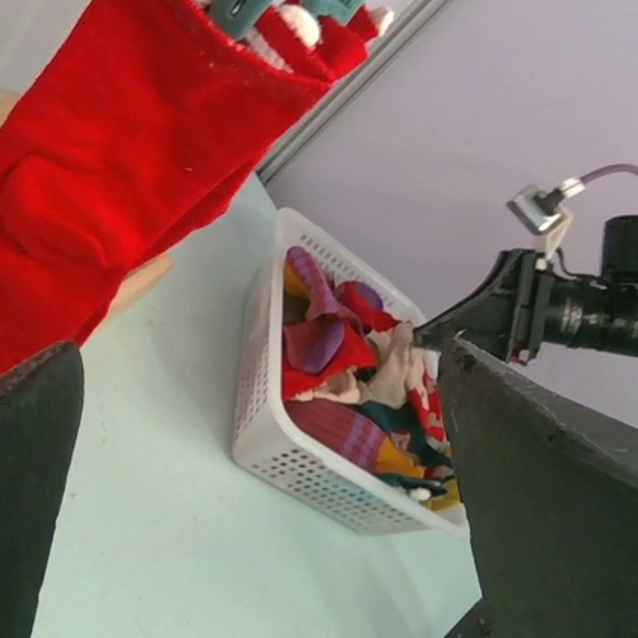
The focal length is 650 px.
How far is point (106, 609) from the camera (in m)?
0.440
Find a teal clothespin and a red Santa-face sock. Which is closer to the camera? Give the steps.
Teal clothespin: at (234, 5), depth ≈ 20.1 cm
Red Santa-face sock: at (100, 161), depth ≈ 23.4 cm
Depths: 20.1 < 23.4
Closer: teal clothespin
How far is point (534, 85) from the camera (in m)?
0.854
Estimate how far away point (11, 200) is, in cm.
23.8
